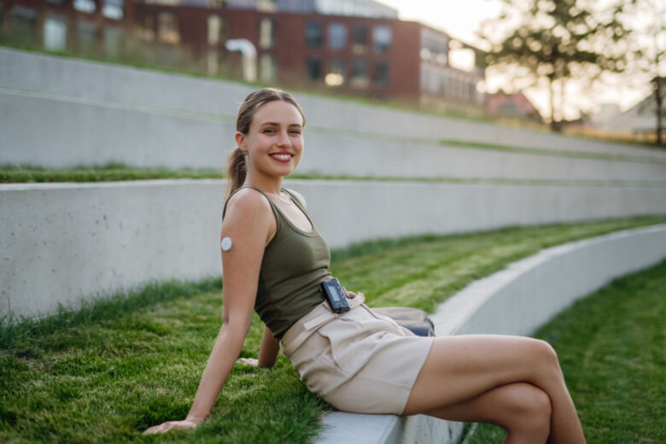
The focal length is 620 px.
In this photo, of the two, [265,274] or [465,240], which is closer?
[265,274]

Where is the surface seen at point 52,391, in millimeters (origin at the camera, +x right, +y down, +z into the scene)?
(-1264, 764, 2799)

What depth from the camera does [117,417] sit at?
2529 mm

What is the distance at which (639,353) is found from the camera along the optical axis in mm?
6184

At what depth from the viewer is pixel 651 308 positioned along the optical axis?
324 inches

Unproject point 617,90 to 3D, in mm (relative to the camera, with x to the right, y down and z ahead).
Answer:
(11107, -5112, 24234)

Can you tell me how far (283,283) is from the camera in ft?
8.21

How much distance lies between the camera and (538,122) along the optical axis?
24672mm

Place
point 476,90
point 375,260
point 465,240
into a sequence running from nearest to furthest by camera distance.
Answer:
point 375,260 < point 465,240 < point 476,90

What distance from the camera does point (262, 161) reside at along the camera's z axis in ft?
8.61

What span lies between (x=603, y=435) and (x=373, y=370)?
252cm

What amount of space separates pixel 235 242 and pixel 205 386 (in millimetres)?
541

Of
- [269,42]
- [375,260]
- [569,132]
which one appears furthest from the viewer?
[269,42]

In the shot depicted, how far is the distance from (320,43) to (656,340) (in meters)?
37.6

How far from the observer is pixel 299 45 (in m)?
41.2

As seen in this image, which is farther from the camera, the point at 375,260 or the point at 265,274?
the point at 375,260

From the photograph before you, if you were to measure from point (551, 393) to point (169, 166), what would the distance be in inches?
229

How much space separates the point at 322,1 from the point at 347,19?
3.14 m

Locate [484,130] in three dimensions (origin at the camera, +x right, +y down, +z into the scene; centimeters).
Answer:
(389, -236, 1595)

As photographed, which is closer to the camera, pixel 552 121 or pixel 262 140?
pixel 262 140

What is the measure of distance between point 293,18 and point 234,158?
131 ft

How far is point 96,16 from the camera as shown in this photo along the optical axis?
1129 inches

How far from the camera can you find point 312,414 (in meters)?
2.43
